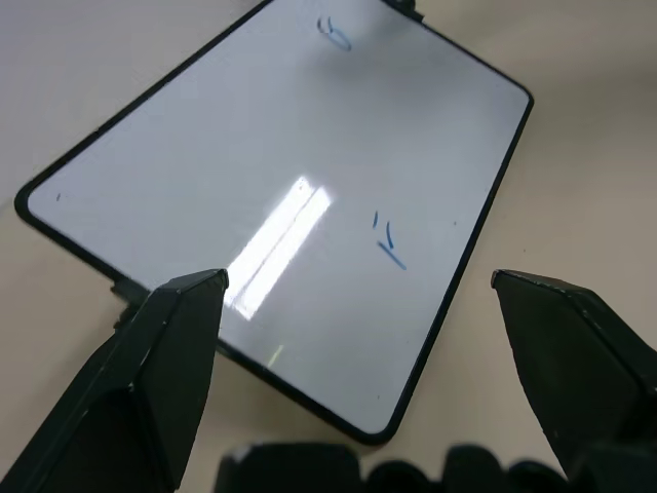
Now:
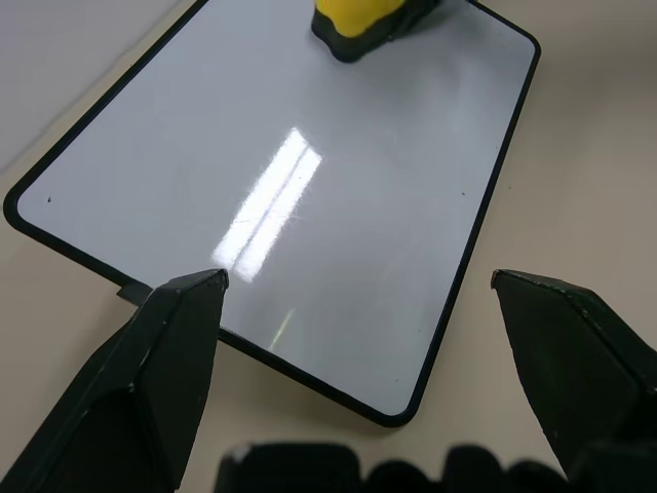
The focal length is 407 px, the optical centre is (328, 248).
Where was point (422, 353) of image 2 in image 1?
[406, 372]
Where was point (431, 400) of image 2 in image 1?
[414, 421]
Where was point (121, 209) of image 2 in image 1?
[125, 211]
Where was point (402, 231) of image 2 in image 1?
[393, 253]
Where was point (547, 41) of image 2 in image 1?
[540, 93]
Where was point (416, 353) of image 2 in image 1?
[400, 372]
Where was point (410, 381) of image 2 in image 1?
[392, 399]
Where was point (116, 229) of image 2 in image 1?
[117, 229]
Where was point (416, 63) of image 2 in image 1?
[414, 103]
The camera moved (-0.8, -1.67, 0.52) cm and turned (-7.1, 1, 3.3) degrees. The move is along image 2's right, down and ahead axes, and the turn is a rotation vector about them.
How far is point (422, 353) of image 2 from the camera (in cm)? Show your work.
Match in image 1: (406, 372)
Lens distortion: small
Corrected for the turn = (406, 372) rotated by (7.1, -1, -3.3) degrees = (402, 314)
Disparity in y = 314 - 353 = -39 px
Pixels from centre = 314 - 248 = 66 px
Depth = (focal length × move down - pixels from centre × move ahead) / disparity = (407 × (-1.67) - 66 × 0.52) / (-39) = (-679.69 - 34.32) / (-39) = -714.01 / (-39) = 18.3 cm
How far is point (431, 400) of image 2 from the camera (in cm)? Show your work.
Match in image 1: (414, 421)
Lens distortion: small
Corrected for the turn = (414, 421) rotated by (7.1, -1, -3.3) degrees = (411, 359)
Disparity in y = 359 - 400 = -41 px
Pixels from centre = 359 - 248 = 111 px
Depth = (focal length × move down - pixels from centre × move ahead) / disparity = (407 × (-1.67) - 111 × 0.52) / (-41) = (-679.69 - 57.72) / (-41) = -737.41 / (-41) = 18.0 cm
